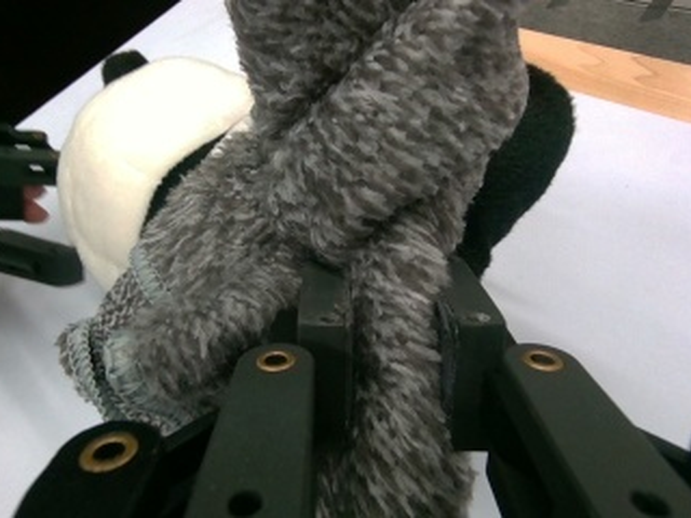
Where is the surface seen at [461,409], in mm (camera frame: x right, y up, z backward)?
(19, -24, -76)

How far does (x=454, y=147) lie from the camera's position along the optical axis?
0.269 ft

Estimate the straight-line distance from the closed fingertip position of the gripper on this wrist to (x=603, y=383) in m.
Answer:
0.16

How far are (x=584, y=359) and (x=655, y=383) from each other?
3.0cm

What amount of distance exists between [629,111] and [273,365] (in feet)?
1.03

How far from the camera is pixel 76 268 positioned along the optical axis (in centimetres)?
23.2

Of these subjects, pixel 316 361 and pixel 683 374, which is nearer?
pixel 316 361

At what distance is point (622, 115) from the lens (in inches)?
11.63

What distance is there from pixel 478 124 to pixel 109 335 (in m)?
0.09

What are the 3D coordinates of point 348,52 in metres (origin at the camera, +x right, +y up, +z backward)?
(0.001, 0.036, -0.081)

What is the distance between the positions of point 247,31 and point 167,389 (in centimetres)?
6.7

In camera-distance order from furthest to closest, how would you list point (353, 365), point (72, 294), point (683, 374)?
point (72, 294)
point (683, 374)
point (353, 365)

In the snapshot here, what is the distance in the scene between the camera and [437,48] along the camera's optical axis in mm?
76

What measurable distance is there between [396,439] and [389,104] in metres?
0.06

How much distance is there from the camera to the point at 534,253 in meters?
0.26

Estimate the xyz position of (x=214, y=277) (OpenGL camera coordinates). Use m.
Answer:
(-0.026, -0.004, -0.093)

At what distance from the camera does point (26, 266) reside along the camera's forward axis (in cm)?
22.3

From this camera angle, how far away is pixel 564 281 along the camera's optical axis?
246 millimetres

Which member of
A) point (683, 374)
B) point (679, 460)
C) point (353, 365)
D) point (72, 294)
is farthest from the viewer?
point (72, 294)

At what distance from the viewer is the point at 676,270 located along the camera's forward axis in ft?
0.77

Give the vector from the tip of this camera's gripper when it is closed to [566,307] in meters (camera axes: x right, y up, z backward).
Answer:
(0.104, -0.018, -0.126)

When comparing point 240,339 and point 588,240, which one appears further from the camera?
point 588,240

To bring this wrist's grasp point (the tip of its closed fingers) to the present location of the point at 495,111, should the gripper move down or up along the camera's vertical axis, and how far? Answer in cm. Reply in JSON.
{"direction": "up", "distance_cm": 3.2}

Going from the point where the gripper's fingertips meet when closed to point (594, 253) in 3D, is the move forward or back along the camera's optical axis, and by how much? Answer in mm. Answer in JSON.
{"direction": "forward", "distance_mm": 138}

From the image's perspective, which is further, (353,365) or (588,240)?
(588,240)

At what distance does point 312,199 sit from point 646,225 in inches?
9.31

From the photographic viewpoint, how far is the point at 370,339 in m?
0.08
